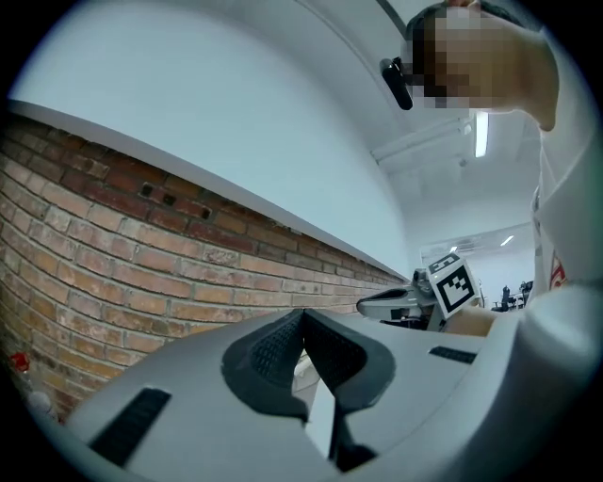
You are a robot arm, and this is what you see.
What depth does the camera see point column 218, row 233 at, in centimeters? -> Maybe 41.2 cm.
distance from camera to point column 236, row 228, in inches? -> 17.9 in.
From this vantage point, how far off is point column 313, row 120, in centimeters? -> About 67.8 cm.
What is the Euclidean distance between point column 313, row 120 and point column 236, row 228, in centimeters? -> Roughly 75.3 cm in a straight line.
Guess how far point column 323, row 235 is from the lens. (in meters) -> Depth: 0.608 m.
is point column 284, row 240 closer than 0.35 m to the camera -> no
